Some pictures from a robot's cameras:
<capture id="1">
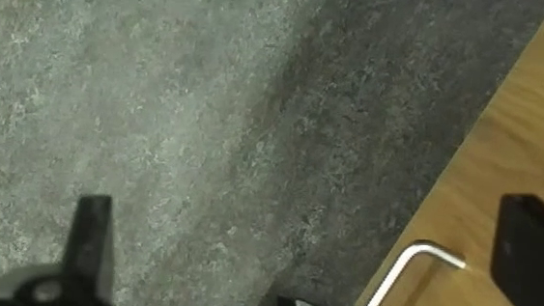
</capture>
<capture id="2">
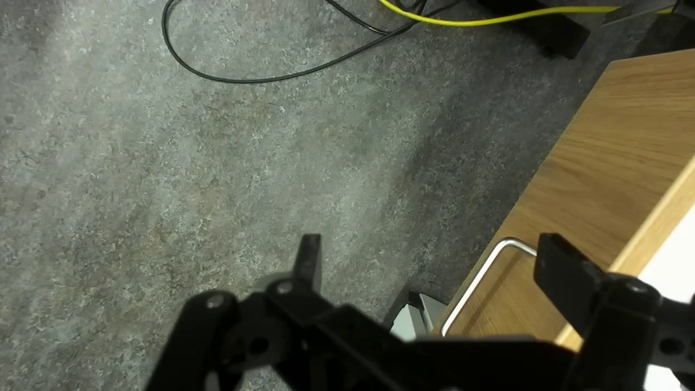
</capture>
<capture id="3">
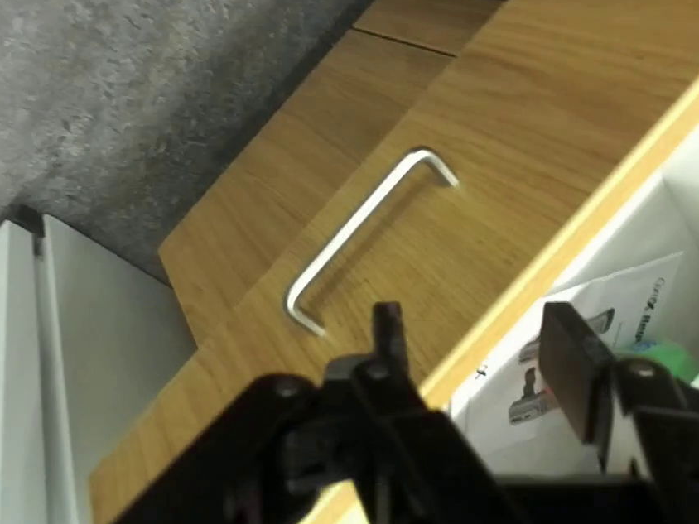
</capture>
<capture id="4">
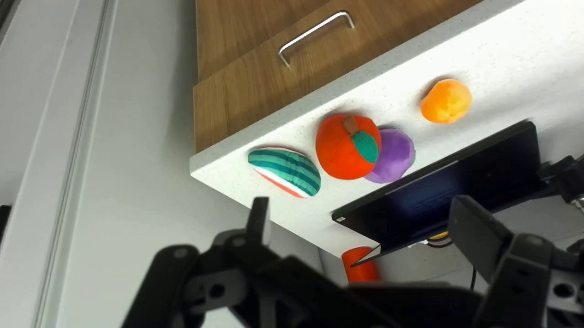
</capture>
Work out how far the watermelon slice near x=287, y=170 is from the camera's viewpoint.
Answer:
43.4 centimeters
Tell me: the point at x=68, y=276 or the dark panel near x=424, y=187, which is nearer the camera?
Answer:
the point at x=68, y=276
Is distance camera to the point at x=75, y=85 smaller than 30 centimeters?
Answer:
no
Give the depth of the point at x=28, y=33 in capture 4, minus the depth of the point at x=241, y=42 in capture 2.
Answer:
-45.1 centimeters
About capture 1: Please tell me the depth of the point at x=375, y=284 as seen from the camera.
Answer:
41.4 centimeters
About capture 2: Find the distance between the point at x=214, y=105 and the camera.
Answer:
110.3 centimeters
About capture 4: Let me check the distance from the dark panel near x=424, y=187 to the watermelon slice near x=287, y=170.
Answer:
27.6 centimeters
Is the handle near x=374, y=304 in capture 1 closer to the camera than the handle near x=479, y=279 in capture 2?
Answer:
no
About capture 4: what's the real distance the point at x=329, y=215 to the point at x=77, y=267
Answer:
41.3 centimeters
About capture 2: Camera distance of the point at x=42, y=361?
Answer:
133.5 centimeters
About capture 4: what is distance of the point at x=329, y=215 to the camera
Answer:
64.0 centimeters
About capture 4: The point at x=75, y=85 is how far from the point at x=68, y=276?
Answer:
26.2 centimeters
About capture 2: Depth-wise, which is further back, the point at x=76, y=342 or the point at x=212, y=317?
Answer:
the point at x=76, y=342
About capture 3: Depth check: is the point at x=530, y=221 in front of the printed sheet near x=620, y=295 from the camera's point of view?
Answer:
yes
